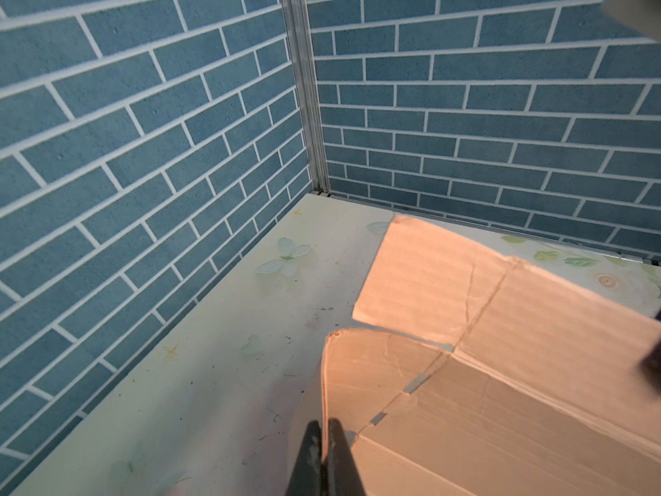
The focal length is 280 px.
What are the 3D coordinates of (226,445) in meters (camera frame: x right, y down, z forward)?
(-0.129, 0.229, 0.325)

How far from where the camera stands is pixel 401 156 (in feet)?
2.076

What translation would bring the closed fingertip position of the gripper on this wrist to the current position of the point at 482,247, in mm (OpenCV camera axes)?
(56, -58, 8)

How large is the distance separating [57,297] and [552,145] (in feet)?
2.452

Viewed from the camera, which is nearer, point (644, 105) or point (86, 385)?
point (86, 385)

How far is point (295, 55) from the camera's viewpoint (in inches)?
23.49

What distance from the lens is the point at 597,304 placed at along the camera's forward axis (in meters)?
0.093

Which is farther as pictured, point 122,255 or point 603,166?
point 603,166

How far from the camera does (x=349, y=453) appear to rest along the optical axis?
0.239 feet

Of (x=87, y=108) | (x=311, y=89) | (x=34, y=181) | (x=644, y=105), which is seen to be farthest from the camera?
(x=311, y=89)

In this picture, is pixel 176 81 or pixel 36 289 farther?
pixel 176 81

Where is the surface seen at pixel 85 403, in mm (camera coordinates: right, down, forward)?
(-357, 211, 378)

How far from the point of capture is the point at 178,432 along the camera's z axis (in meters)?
0.342

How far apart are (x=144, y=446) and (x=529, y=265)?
455 mm

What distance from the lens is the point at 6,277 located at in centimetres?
28.8

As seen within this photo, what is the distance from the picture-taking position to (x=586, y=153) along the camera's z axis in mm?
467

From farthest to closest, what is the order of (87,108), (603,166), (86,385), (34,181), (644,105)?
(603,166)
(644,105)
(86,385)
(87,108)
(34,181)

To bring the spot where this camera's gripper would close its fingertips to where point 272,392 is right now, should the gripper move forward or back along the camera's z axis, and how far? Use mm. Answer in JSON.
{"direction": "forward", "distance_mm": 277}

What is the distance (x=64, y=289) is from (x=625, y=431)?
496 millimetres

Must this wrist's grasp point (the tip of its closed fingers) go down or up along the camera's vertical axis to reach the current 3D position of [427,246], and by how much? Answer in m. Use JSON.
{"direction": "up", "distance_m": 0.058}

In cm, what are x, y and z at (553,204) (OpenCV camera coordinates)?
(41.2, -7.2, 53.5)

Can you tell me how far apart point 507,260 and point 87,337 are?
49.0cm

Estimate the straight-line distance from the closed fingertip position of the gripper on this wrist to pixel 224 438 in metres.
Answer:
0.320

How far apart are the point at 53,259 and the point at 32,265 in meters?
0.019

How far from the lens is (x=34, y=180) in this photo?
29.4cm

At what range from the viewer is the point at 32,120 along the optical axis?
28.7 cm

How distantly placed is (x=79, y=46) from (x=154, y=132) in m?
0.101
